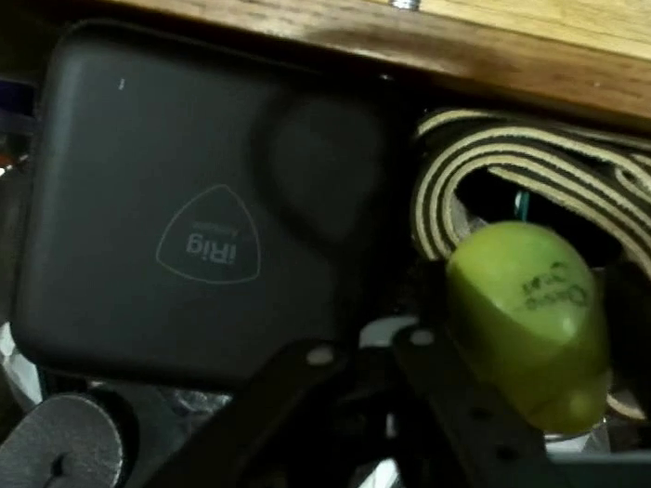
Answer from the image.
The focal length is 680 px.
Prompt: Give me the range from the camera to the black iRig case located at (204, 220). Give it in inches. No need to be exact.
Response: Close to 9 in.

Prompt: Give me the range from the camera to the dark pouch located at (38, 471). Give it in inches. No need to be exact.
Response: Close to 10 in.

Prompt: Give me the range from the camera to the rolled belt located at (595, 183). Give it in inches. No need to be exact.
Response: Close to 9 in.

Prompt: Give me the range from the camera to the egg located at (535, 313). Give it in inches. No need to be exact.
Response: Close to 6 in.

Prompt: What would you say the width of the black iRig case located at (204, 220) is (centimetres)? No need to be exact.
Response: That'd be about 12 cm.

